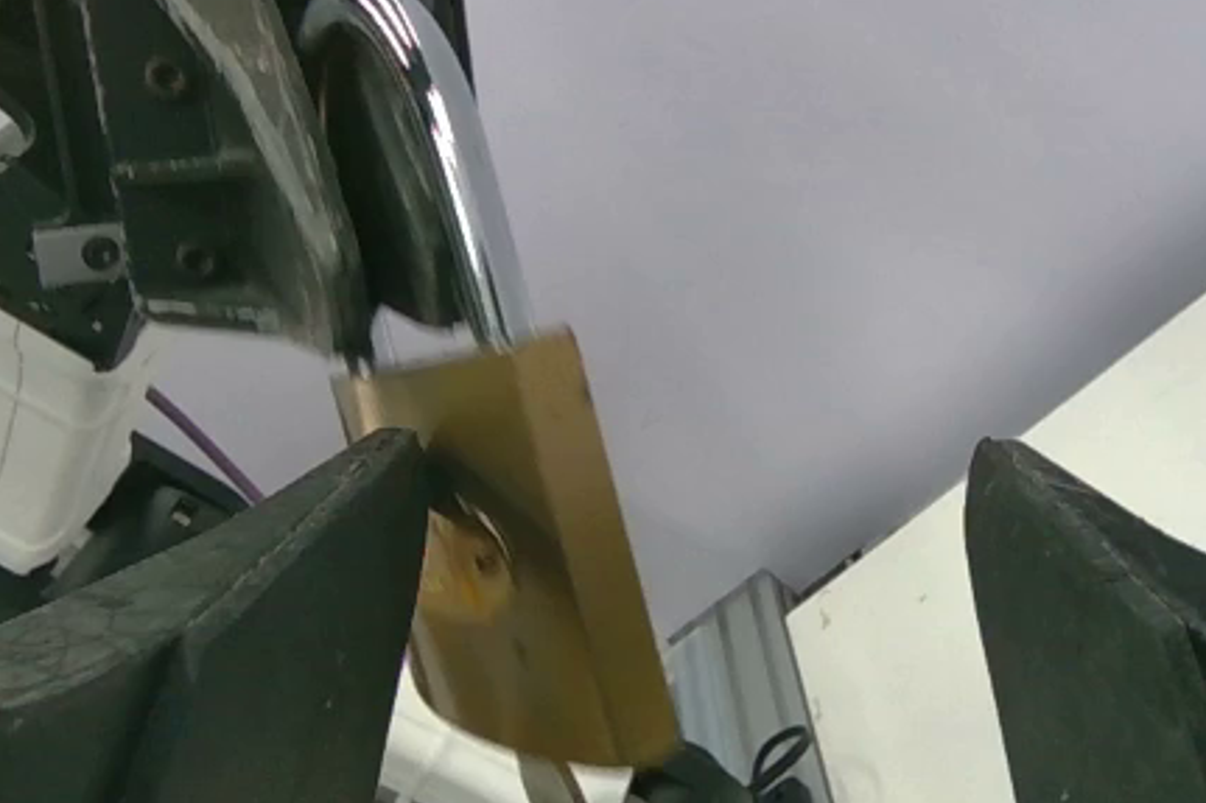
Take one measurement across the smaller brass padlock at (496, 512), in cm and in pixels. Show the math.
Physical size ~ 4.8 cm
Endpoints: (456, 359), (562, 762)
Size in the image = sqrt((562 - 456)**2 + (762 - 359)**2) = 417 px
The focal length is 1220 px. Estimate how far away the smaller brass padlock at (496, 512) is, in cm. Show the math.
Depth = focal length * physical size / size in the image = 1220 * 4.8 / 417 = 14.0 cm
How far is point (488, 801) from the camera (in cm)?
52.7
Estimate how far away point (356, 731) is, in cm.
11.8
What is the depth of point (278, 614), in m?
0.10
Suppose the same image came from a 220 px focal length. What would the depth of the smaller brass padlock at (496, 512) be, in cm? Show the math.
Depth = focal length * physical size / size in the image = 220 * 4.8 / 417 = 2.5 cm
